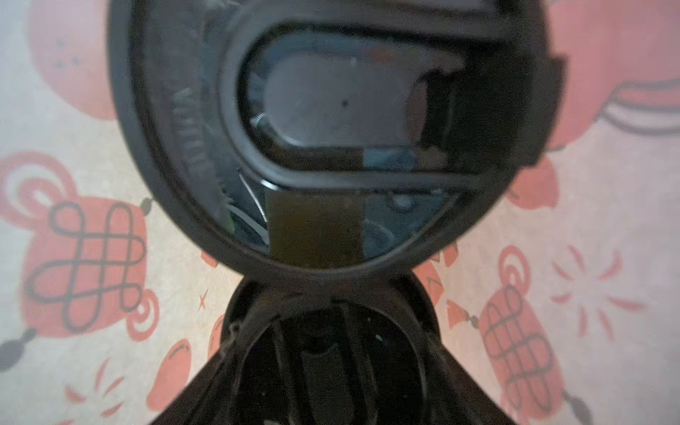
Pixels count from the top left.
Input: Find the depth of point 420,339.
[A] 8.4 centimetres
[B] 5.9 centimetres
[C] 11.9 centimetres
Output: A
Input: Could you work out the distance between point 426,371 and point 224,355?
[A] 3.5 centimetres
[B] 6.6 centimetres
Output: B
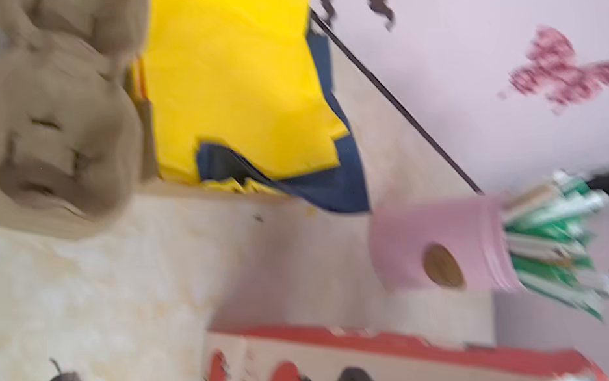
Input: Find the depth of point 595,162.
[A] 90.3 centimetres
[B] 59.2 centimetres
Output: A
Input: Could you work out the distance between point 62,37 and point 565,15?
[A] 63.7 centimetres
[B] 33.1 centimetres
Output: A
